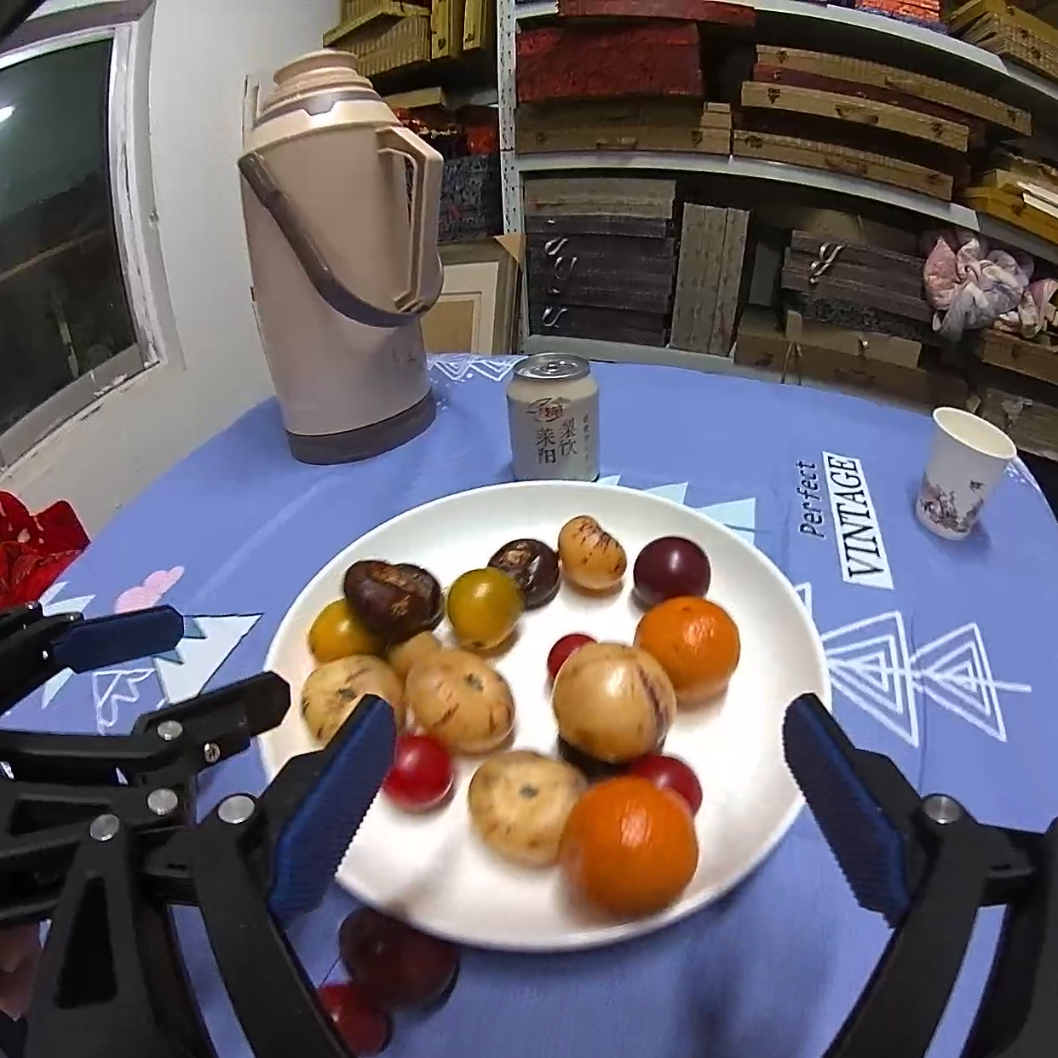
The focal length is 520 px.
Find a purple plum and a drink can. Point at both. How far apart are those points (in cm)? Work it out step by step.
Purple plum: pixel (672, 571), depth ≈ 25.8 cm
Drink can: pixel (554, 417), depth ≈ 33.9 cm
Difference in the image plane ≈ 11.9 cm
Depth difference = 33.9 − 25.8 = 8.1 cm
Straight-line distance = √(difference in the image plane² + depth difference²) = √(11.9² + 8.1²) = 14.4 cm
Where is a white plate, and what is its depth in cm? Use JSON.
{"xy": [758, 588], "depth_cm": 26.2}
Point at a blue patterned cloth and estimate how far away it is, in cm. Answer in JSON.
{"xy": [980, 767], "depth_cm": 19.5}
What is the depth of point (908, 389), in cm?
107.5
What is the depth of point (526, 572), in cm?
27.0
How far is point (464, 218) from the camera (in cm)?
121.7
